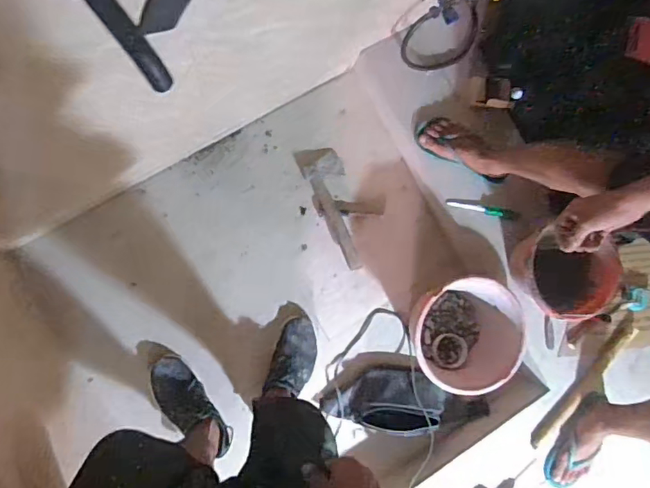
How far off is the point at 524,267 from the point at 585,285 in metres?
0.161

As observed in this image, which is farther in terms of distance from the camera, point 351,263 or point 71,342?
point 351,263

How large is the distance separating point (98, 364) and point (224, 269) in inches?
14.76

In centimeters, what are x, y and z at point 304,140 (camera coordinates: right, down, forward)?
(-5.4, -27.5, 137.6)

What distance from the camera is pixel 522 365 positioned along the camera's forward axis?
134.8cm

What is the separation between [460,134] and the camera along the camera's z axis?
1.295 metres

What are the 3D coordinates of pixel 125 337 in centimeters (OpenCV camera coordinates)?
(-48.4, 22.6, 125.7)

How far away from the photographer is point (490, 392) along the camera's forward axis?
1.322m

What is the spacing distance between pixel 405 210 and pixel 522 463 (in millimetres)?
718

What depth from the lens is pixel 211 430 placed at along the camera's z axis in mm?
1214

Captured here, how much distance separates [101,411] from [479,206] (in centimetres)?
105.4

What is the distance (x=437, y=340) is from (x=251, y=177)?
657 millimetres

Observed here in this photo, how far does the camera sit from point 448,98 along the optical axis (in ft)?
4.353

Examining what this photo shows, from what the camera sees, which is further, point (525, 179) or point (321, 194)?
point (321, 194)

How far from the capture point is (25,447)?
1.153m

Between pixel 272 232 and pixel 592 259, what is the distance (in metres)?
0.799

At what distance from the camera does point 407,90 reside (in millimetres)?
1327

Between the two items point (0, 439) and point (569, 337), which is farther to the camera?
point (569, 337)

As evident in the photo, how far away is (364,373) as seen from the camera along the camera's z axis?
1360 millimetres

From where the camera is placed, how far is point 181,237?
1342mm

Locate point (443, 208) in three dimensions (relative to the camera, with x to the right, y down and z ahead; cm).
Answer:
(30.9, -9.1, 135.6)
